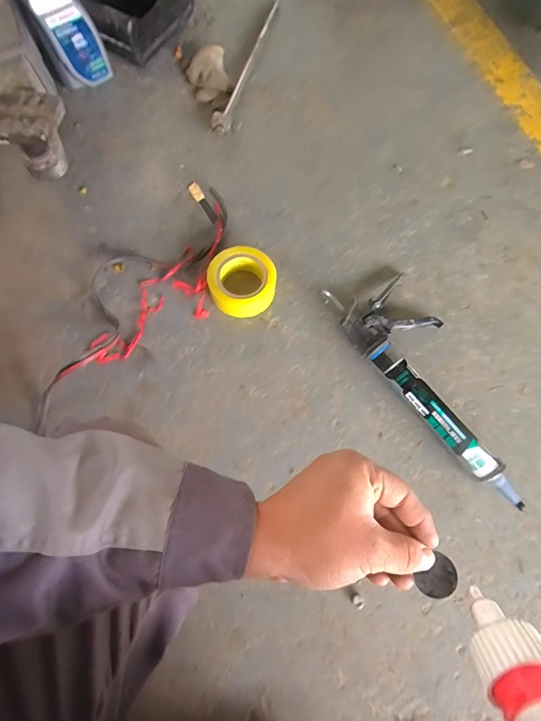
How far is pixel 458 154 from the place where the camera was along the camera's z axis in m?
0.80

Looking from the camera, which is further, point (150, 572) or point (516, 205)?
point (516, 205)

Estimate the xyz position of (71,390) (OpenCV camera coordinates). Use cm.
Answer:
(-32.0, 4.8, 60.3)

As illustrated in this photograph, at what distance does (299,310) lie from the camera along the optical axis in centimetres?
67.3

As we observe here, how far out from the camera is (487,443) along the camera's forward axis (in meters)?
0.61

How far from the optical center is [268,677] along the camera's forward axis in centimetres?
50.5

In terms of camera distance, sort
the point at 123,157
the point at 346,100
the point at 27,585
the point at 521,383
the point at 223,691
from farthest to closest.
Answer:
the point at 346,100
the point at 123,157
the point at 521,383
the point at 223,691
the point at 27,585

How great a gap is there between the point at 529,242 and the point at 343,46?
632 millimetres

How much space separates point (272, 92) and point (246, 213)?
329 mm

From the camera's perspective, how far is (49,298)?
658mm

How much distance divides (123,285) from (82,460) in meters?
0.49

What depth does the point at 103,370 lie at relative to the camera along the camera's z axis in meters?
0.62

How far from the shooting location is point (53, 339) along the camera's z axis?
0.64 m

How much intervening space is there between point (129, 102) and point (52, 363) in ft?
2.00

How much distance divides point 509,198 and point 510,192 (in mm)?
15

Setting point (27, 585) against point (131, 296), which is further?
point (131, 296)

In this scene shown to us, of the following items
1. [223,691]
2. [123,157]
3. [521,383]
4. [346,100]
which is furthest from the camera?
[346,100]

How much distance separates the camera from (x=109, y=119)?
2.585 ft

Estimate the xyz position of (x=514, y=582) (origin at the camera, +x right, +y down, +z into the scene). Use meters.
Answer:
(0.359, 0.327, 0.553)

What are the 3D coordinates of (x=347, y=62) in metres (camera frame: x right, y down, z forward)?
(0.181, -0.698, 0.879)

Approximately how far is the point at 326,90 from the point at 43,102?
1.920 ft

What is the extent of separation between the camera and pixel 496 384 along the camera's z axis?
64.1 cm

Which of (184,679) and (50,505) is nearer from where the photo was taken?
(50,505)
